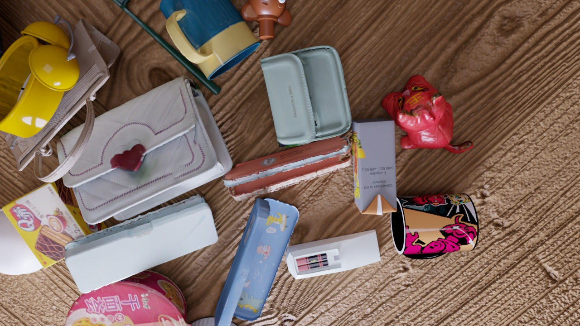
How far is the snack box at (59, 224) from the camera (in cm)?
60.0
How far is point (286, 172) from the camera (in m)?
0.556
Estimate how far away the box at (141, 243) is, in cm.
58.5
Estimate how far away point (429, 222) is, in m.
0.562
